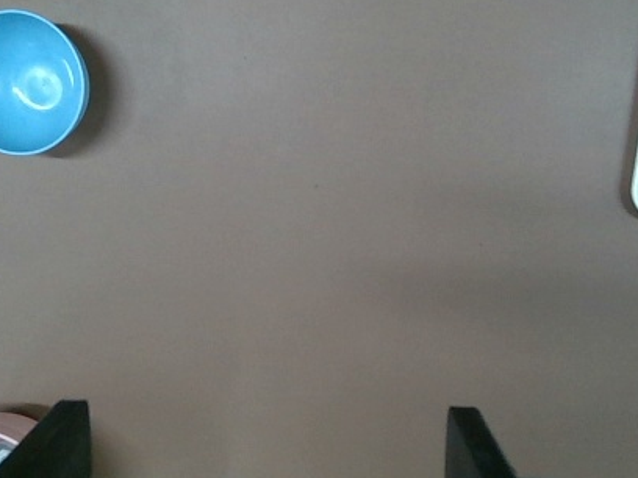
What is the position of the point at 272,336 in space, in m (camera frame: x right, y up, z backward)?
(-0.050, -0.104, -0.657)

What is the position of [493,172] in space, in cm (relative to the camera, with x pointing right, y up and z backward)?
(17.6, 6.8, -61.2)

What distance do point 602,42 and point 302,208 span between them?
0.337 meters

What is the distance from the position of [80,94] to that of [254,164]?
18.0cm

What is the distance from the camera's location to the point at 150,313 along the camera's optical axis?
656 mm

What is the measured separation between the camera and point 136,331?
2.171 ft

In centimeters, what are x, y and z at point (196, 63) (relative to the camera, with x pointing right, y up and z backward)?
(-12.4, 17.7, -60.0)

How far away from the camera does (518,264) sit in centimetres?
63.1

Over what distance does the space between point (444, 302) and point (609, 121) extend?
0.244 meters

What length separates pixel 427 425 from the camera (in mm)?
671

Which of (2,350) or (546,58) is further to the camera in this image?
(2,350)

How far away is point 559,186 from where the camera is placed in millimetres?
613

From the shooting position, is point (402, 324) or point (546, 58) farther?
point (402, 324)

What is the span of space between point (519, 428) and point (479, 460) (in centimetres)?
59.4

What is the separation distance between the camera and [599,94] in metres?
0.593

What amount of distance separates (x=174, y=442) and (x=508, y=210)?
17.52 inches

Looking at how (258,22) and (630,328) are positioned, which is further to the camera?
(630,328)

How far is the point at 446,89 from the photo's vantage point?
597 millimetres

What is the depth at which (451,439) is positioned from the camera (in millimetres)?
151

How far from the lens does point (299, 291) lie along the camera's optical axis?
0.645 metres

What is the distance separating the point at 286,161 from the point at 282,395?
256 millimetres
